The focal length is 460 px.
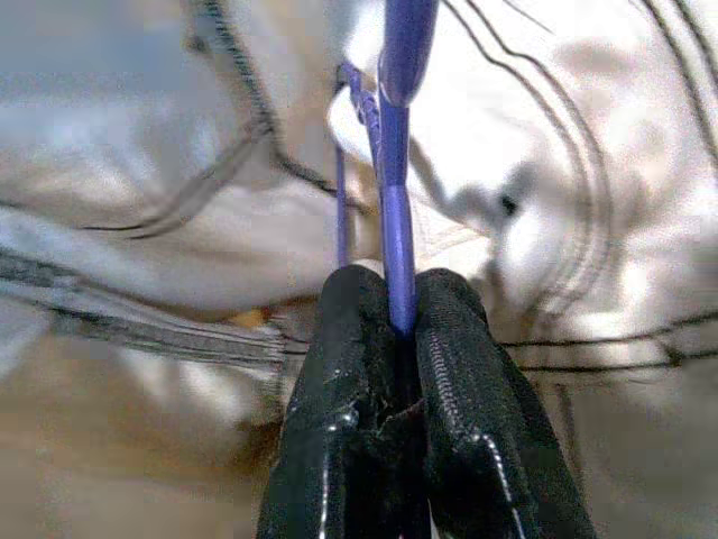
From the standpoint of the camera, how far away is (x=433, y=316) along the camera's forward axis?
7.4 centimetres

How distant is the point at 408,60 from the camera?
0.067 meters

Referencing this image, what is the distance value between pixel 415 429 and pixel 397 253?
1.21 inches

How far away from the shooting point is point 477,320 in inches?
2.95

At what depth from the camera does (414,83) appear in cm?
7.1

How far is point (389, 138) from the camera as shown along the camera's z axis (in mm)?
80

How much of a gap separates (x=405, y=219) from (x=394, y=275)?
0.011m

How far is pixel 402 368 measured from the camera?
0.238ft

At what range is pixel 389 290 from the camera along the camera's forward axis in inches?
3.17

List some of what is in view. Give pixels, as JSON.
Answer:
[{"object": "purple hanger", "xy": [396, 192]}]

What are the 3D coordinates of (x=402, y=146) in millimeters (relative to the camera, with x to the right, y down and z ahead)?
(7, -21, 81)

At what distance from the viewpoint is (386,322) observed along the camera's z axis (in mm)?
76

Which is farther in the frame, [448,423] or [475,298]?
[475,298]

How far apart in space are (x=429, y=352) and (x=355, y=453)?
0.062ft

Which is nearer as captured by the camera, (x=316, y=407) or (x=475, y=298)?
(x=316, y=407)

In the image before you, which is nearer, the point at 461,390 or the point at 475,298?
the point at 461,390

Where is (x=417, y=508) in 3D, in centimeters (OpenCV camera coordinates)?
(0.8, 3.3, 6.2)
